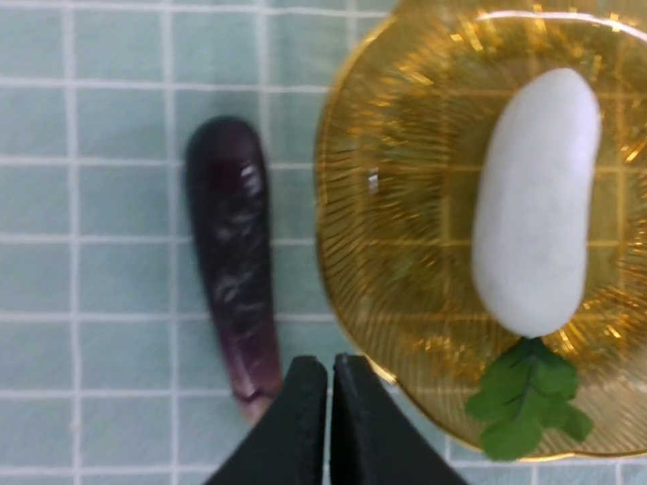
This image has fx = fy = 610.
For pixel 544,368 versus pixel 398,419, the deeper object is pixel 544,368.
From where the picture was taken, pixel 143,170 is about 308 mm away.
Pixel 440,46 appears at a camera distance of 297 mm.
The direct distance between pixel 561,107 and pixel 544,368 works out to 122 mm.
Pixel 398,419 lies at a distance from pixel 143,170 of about 248 mm.
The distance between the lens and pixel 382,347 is 291 mm.
